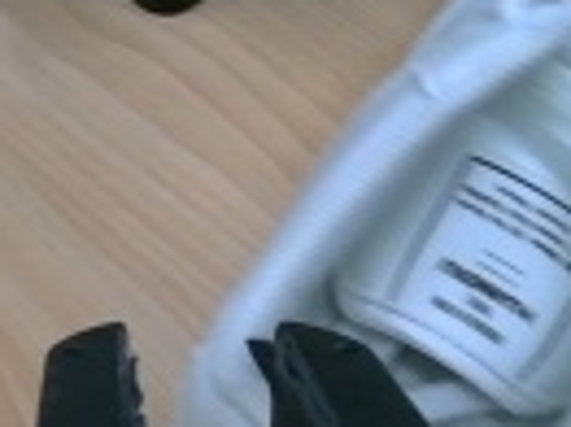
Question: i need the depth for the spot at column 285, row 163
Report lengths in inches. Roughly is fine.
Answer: 12 inches

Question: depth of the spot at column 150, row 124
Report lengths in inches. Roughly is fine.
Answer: 12 inches

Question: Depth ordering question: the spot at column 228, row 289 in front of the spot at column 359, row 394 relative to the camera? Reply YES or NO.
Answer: NO

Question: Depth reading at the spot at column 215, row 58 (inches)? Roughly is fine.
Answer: 12 inches

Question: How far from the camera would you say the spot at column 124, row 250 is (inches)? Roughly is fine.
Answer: 11 inches

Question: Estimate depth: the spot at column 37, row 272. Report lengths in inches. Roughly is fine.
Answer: 10 inches

